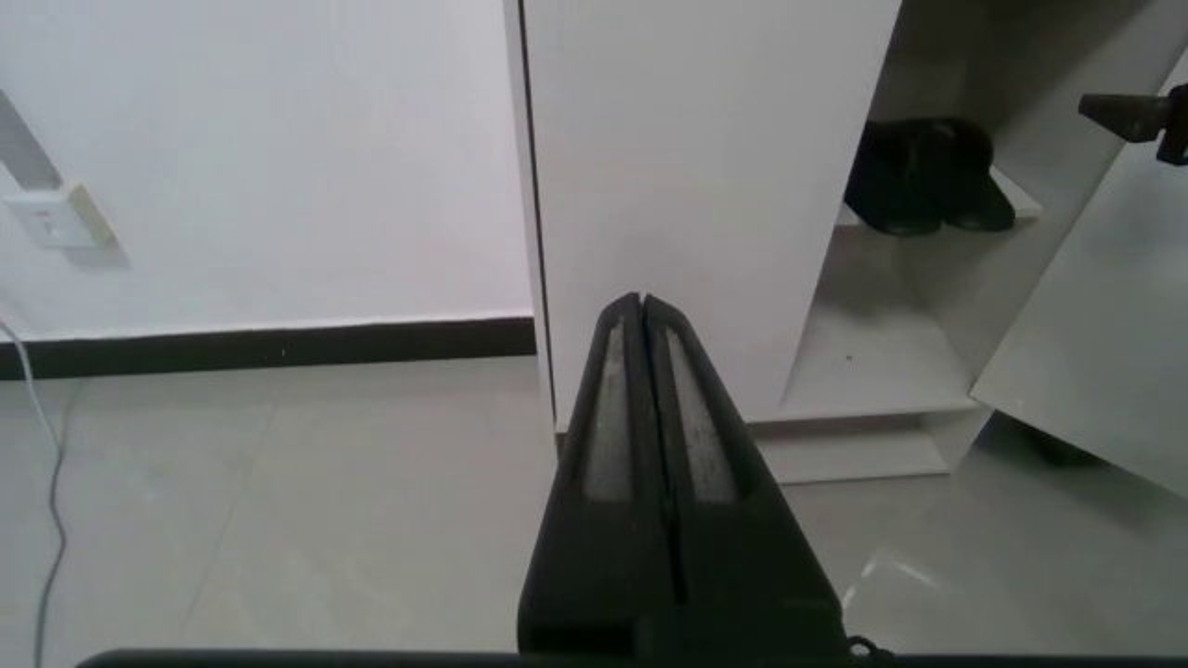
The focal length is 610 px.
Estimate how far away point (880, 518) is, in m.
0.62
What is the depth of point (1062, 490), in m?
0.64
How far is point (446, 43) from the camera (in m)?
0.53
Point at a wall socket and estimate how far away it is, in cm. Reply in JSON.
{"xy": [60, 216], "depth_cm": 58.4}
